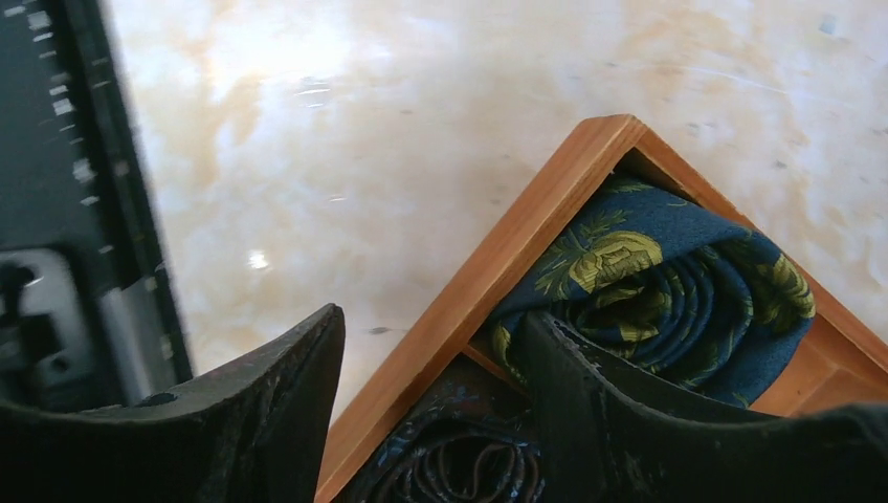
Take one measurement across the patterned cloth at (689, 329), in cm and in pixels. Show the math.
Real span ≈ 8.6 cm
Edges: (538, 260), (781, 371)
Span in the image = √((781 - 538)² + (371 - 260)²) = 267 px
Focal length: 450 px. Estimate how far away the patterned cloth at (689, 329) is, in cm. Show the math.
Distance = focal length · real span / span in the image = 450 · 8.6 / 267 = 14.5 cm
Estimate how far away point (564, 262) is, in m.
0.13
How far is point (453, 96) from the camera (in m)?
0.18
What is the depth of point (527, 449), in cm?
15.6
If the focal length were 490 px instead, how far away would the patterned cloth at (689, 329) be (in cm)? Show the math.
Distance = focal length · real span / span in the image = 490 · 8.6 / 267 = 15.8 cm
